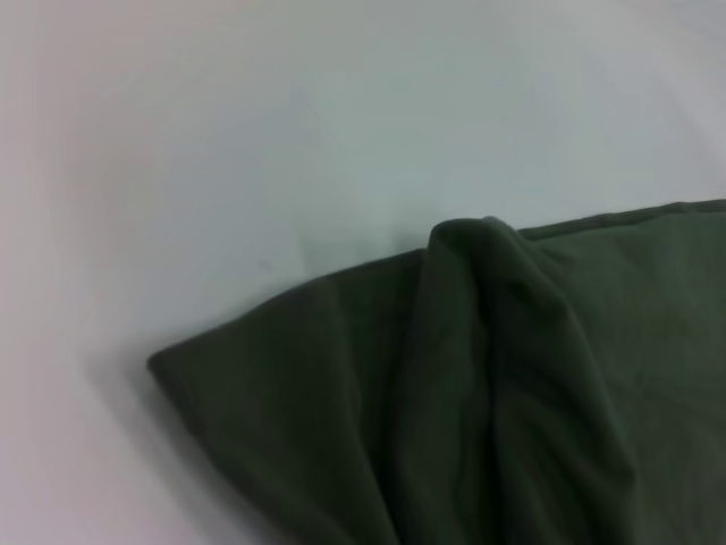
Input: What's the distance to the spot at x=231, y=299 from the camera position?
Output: 219 millimeters
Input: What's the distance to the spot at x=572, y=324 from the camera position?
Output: 221 millimeters
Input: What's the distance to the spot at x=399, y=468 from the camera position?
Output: 203 millimeters
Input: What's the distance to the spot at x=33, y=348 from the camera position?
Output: 179 millimeters
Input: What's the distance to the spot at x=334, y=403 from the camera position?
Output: 210 millimeters
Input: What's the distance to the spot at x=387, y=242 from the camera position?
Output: 271 millimeters
